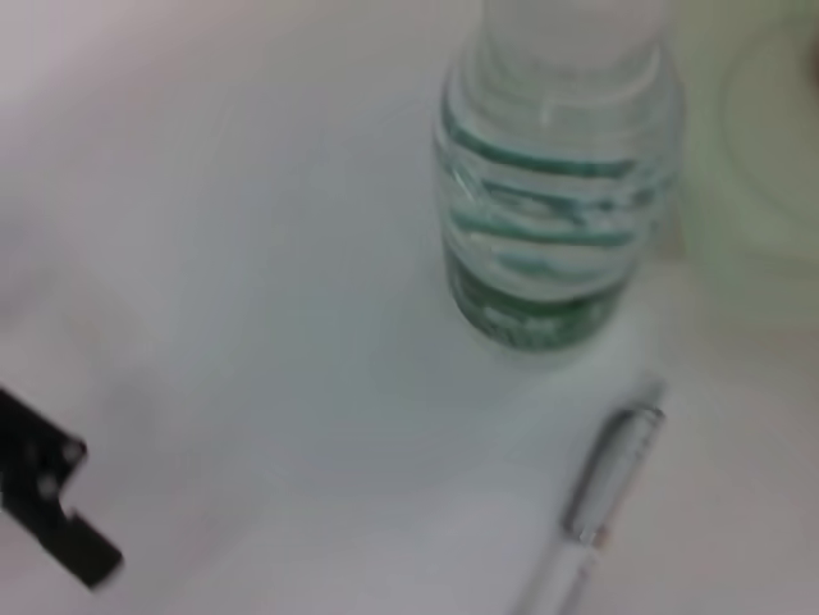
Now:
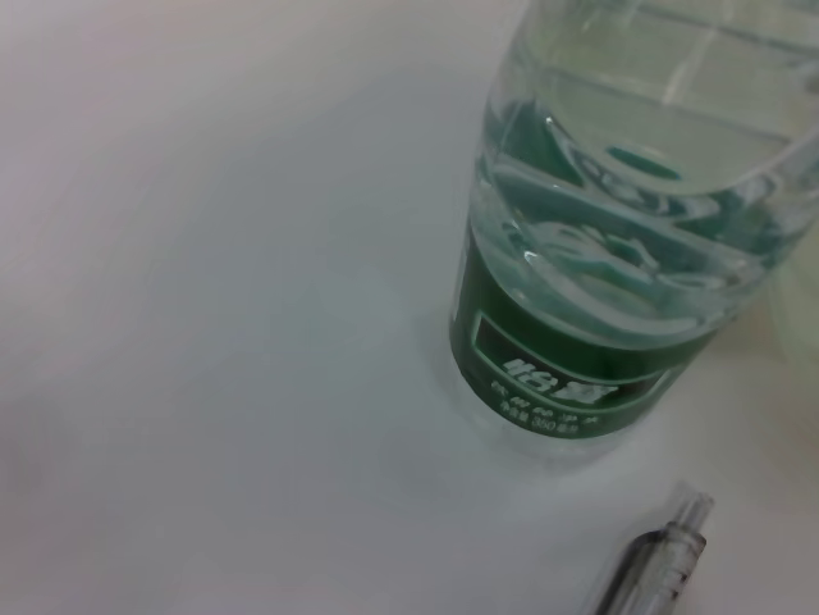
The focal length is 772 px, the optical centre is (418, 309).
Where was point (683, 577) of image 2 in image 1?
[645, 442]
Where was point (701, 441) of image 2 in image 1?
[660, 337]
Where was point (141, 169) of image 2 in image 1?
[198, 165]
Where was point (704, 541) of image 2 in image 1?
[661, 413]
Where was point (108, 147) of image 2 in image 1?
[170, 150]
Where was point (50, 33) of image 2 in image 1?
[105, 52]
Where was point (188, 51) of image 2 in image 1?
[219, 52]
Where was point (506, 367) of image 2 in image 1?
[486, 312]
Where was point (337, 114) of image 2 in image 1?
[347, 93]
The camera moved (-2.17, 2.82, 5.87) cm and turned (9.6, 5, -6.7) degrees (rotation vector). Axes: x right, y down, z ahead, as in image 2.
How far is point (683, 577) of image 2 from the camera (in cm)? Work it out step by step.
Same point in image 1: (645, 442)
Lens distortion: small
Corrected for the turn = (645, 442) rotated by (-9.6, -5, 6.7) degrees = (557, 599)
Shift in x = 557 − 683 = -126 px
Pixels from centre = 557 − 418 = 139 px
Depth = (focal length × move right − pixels from centre × move ahead) / shift = (772 × (-2.17) − 139 × 5.87) / (-126) = (-1675.24 − 815.93) / (-126) = -2491.17 / (-126) = 19.8 cm
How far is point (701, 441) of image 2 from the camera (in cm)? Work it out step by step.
Same point in image 1: (660, 337)
Lens distortion: small
Corrected for the turn = (660, 337) rotated by (-9.6, -5, 6.7) degrees = (580, 491)
Shift in x = 580 − 701 = -121 px
Pixels from centre = 580 − 418 = 162 px
Depth = (focal length × move right − pixels from centre × move ahead) / shift = (772 × (-2.17) − 162 × 5.87) / (-121) = (-1675.24 − 950.94) / (-121) = -2626.18 / (-121) = 21.7 cm
